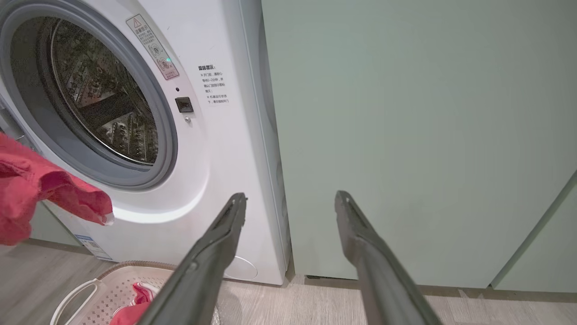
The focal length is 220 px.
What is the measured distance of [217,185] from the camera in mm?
384

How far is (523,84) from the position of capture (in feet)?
0.754

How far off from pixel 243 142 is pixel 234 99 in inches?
2.51

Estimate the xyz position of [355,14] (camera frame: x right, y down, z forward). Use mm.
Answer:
(70, -154, 220)

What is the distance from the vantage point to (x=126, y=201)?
492mm

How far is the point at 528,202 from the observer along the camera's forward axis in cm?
31.4

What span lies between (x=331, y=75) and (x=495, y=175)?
271 millimetres

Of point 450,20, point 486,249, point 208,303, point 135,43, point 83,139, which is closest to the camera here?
point 208,303

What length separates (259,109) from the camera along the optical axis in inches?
11.97

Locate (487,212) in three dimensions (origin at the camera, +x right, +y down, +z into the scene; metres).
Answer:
(0.317, 0.075, 0.335)

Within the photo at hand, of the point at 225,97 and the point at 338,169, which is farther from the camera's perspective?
the point at 338,169

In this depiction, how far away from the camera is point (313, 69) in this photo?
0.256m

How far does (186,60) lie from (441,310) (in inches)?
28.06

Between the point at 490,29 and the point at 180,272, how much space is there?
1.061 ft

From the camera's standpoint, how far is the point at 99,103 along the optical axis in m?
0.561

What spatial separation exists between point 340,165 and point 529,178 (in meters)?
0.265

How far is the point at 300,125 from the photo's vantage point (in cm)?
29.9

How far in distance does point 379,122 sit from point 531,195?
0.263 m

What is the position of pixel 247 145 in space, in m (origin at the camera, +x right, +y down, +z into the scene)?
(-0.058, -0.028, 0.325)

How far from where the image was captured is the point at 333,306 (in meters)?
0.529

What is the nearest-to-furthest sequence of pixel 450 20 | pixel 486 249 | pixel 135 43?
pixel 450 20
pixel 135 43
pixel 486 249

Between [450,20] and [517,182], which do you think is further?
[517,182]

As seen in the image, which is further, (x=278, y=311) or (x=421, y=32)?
(x=278, y=311)
